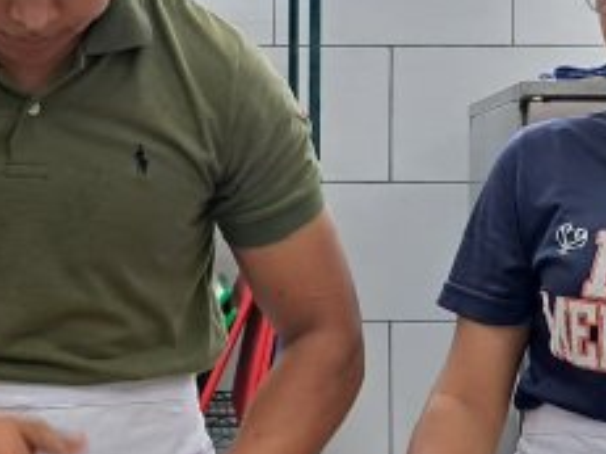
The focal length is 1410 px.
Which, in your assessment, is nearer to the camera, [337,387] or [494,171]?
[337,387]

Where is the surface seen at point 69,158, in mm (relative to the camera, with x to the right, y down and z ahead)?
(-209, -61, 1250)

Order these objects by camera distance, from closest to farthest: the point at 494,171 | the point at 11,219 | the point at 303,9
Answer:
the point at 11,219, the point at 494,171, the point at 303,9

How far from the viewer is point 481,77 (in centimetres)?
290

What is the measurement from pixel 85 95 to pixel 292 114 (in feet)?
0.65

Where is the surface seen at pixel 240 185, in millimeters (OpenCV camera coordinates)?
(-59, -39, 1307)

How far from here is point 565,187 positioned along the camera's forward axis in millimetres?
1448

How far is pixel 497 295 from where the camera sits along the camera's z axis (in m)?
1.46

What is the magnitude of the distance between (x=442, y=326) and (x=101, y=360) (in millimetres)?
1680

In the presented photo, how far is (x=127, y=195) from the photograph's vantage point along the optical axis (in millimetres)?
1264

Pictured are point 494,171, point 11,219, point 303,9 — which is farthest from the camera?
point 303,9

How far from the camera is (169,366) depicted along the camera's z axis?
1.32m

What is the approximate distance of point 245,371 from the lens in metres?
2.56

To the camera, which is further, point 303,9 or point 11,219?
point 303,9

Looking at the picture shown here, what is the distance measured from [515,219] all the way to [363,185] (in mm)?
1416

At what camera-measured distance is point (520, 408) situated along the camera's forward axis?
4.88 ft

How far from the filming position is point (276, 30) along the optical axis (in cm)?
287

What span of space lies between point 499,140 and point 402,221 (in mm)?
398

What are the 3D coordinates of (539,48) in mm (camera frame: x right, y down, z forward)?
(474, -362, 2910)

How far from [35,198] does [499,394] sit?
1.73 feet

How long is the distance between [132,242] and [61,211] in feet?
0.23

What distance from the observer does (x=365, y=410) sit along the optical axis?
289 centimetres
